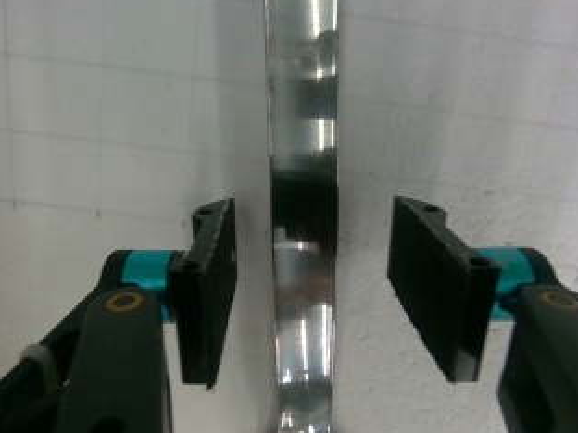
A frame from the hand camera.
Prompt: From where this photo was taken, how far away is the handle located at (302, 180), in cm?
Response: Depth: 9.9 cm.

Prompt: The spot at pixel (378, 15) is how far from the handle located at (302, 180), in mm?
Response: Roughly 47 mm.

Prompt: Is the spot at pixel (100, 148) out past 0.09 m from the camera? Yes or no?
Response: yes

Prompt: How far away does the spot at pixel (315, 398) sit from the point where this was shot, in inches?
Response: Roughly 5.3 in.

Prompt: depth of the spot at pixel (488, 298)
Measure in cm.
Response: Looks like 6.7 cm.

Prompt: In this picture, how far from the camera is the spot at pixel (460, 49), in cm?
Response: 10.6 cm, roughly.

